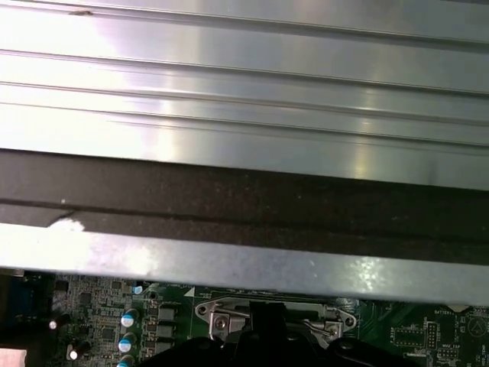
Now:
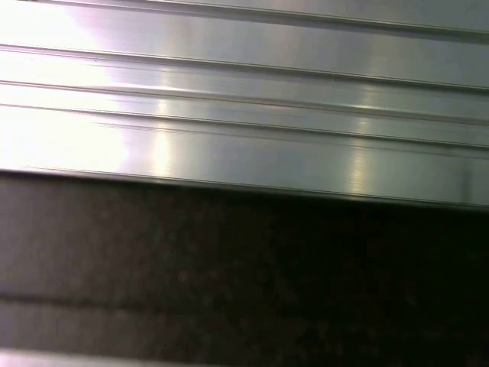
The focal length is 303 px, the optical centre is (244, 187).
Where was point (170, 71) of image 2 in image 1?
[179, 72]
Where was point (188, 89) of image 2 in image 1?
[195, 91]
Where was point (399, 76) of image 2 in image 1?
[397, 84]
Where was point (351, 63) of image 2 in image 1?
[352, 70]
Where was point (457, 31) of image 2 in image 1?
[452, 43]
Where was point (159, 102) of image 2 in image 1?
[169, 101]
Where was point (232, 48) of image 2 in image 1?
[240, 52]
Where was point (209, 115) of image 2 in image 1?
[216, 115]
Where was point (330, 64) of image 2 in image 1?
[332, 70]
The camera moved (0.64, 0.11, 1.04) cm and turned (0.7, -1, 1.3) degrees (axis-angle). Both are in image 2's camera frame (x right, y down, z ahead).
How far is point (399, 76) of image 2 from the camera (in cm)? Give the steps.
Same point in image 1: (397, 84)
Lens distortion: small
Without the rotation = (397, 84) rotated by (-0.7, 1, -1.3) degrees = (401, 84)
Shift in y = 84 - 76 = 8 px, too small to triangulate
Depth ~ 19.4 cm
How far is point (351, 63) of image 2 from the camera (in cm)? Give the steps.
Same point in image 1: (352, 70)
Lens distortion: small
Without the rotation = (352, 70) rotated by (-0.7, 1, -1.3) degrees = (355, 71)
Shift in y = 71 - 63 = 8 px, too small to triangulate
Depth ~ 19.4 cm
